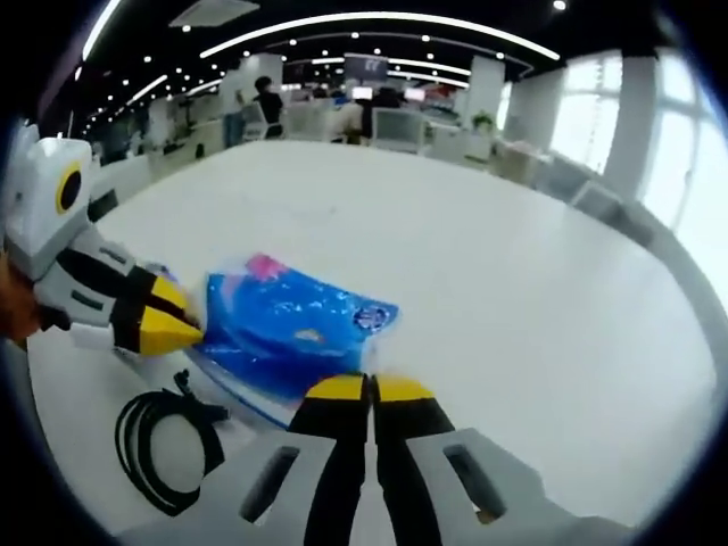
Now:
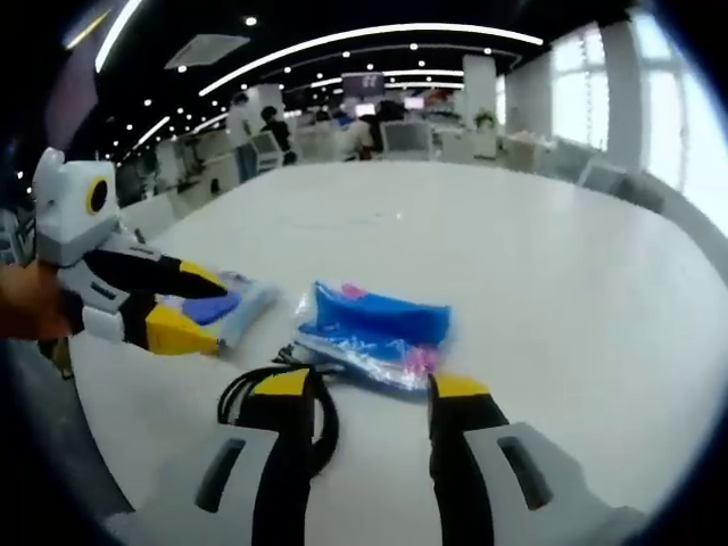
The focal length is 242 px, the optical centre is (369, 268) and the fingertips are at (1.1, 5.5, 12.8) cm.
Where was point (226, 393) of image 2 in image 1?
[125, 412]
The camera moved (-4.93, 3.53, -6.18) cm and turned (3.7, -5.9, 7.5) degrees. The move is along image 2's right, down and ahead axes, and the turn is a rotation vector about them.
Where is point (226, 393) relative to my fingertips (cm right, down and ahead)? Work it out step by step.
Match in image 1: (125, 412)
Lens distortion: too large to triangulate
Depth: about 17.2 cm
Right of the camera: about -13.0 cm
Down from the camera: about 11.4 cm
Offset = (right, down, depth) - fingertips = (-13.0, 11.4, 17.2) - (1.1, 5.5, 12.8) = (-14.1, 5.9, 4.4) cm
Is that point where the fingertips would close? no
